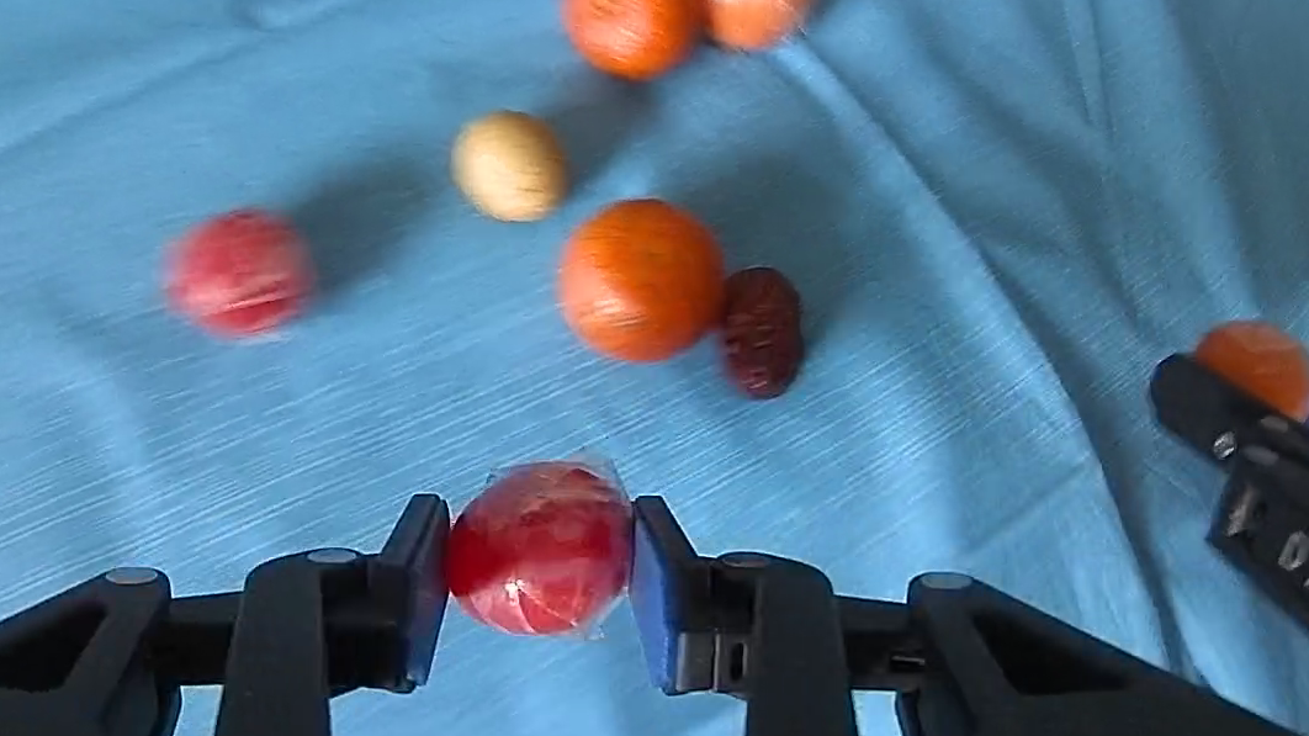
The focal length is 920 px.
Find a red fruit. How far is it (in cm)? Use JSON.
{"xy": [539, 554], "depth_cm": 13.3}
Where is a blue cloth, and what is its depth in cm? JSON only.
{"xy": [1182, 26], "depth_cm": 28.3}
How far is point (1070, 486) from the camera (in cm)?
20.3
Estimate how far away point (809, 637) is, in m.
0.083
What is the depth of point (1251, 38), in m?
0.288
